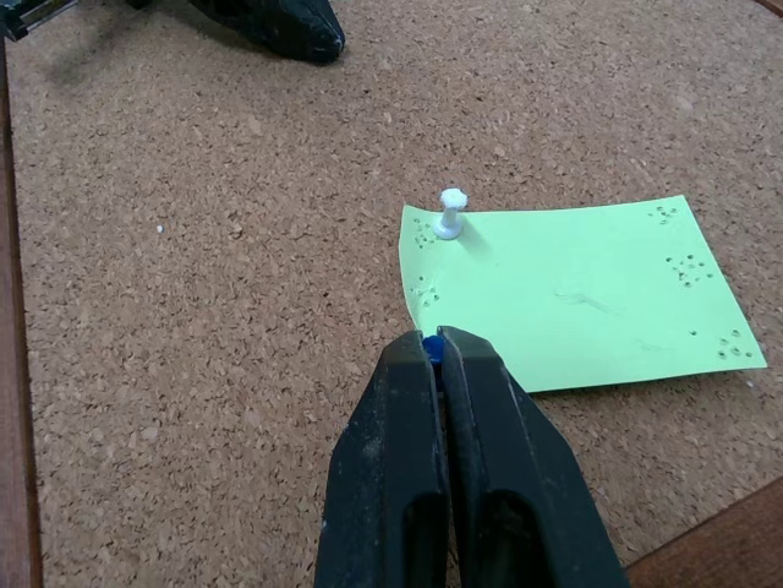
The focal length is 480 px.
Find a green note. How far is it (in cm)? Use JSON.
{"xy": [575, 300], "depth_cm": 11.6}
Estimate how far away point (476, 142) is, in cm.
14.3
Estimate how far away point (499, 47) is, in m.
0.16
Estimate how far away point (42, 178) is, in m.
0.14
